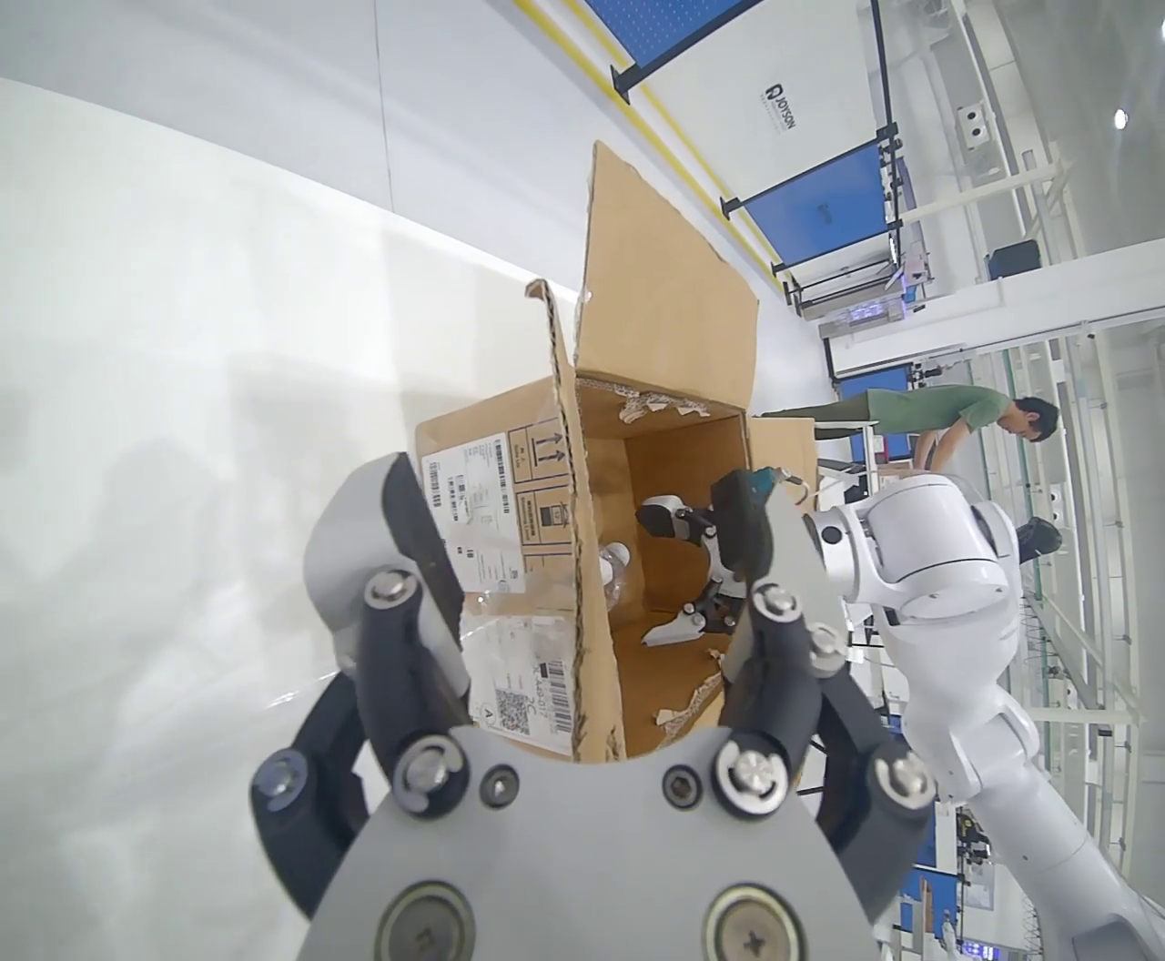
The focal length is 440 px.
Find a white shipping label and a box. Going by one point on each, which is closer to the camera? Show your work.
White shipping label: at (467, 481), depth ~ 28.9 cm
Box: at (535, 475), depth ~ 24.4 cm
Depths: 24.4 < 28.9
Answer: box
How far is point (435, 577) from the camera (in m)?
0.095
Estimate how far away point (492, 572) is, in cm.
27.7
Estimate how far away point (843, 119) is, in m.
2.237
